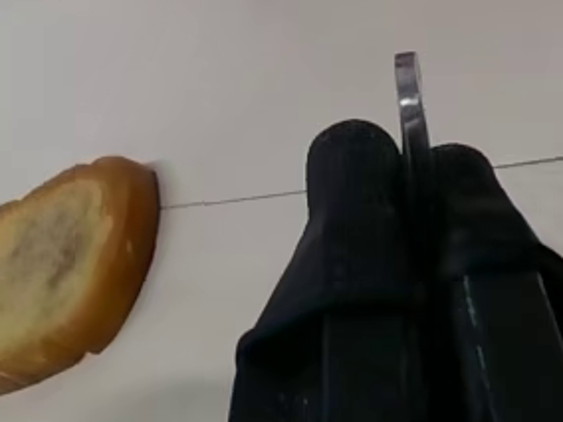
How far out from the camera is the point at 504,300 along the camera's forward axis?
0.218ft

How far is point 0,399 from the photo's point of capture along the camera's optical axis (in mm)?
392

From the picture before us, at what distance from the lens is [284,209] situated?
32.0 cm

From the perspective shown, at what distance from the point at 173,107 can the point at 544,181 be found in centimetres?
23.8

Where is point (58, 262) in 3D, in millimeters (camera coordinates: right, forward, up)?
(-106, 385, -24)

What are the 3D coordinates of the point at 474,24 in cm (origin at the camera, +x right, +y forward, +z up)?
(7.6, 29.8, 7.3)

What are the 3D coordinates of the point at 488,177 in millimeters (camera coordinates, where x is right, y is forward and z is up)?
(23, 87, 4)

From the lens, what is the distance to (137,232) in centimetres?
36.4

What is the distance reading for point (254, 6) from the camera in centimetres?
42.4

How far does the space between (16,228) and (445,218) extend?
389 millimetres

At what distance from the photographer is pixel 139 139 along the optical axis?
0.434 metres

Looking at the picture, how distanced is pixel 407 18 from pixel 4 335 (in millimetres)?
238

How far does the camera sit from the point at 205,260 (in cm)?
33.8

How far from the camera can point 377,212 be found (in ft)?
0.256

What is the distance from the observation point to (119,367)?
340 millimetres
